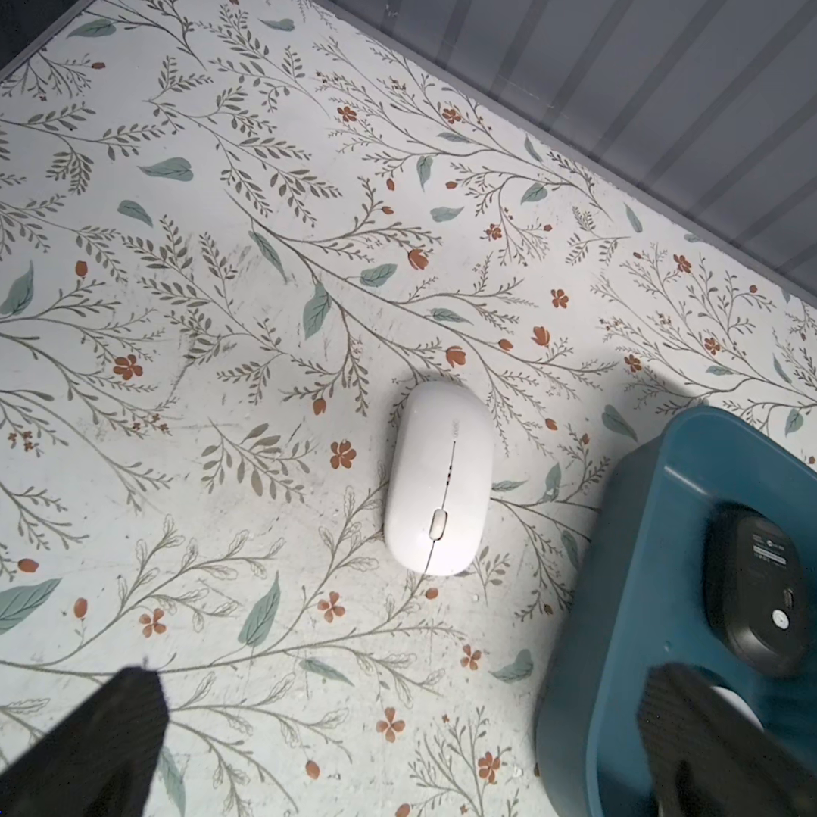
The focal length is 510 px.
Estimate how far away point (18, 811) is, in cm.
6.2
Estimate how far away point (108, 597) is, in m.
0.245
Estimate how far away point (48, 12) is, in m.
0.385
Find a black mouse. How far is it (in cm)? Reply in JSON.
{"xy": [759, 592], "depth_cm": 31.6}
